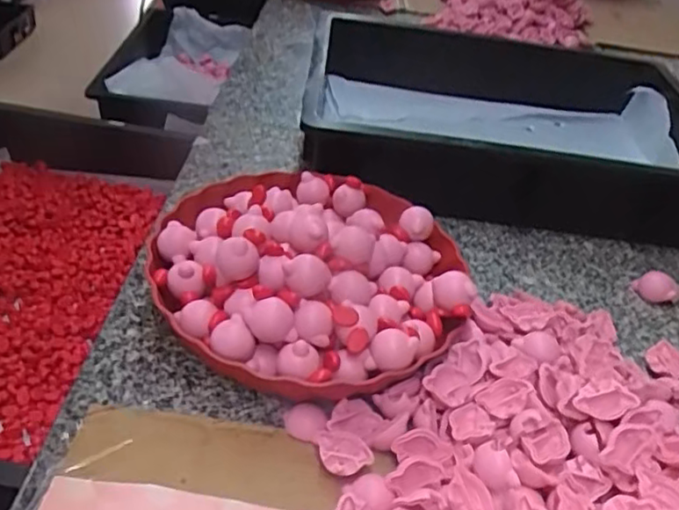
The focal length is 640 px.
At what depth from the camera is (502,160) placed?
577mm

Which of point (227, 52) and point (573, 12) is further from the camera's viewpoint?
point (227, 52)

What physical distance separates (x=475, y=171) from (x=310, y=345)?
0.858 ft

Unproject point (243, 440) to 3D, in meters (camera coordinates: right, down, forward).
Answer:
(-0.061, 0.118, 0.405)

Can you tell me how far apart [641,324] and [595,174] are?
14.0cm

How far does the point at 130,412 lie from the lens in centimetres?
40.9

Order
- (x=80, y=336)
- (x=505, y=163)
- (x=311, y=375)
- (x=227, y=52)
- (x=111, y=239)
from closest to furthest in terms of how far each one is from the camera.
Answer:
(x=311, y=375)
(x=505, y=163)
(x=80, y=336)
(x=111, y=239)
(x=227, y=52)

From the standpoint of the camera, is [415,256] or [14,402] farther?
[14,402]

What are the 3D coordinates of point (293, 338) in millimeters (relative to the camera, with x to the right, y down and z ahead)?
(-30, 54, 411)

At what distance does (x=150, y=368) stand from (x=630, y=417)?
0.316 m

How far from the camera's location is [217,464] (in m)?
0.386

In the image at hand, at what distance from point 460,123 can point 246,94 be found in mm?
265

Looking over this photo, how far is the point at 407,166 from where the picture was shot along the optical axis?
0.585 m

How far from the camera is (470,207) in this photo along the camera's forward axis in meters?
0.626

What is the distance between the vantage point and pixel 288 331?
0.410 metres

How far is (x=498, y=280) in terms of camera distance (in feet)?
1.884

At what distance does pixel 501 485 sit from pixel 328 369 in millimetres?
124

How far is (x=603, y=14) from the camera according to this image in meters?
1.243

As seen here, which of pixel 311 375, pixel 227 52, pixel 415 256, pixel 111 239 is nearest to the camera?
pixel 311 375

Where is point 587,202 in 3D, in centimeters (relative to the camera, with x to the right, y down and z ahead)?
(23.6, -5.0, 61.4)

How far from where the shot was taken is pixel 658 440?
15.94 inches

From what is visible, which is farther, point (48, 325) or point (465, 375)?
point (48, 325)

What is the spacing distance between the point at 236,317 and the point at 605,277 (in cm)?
36.4
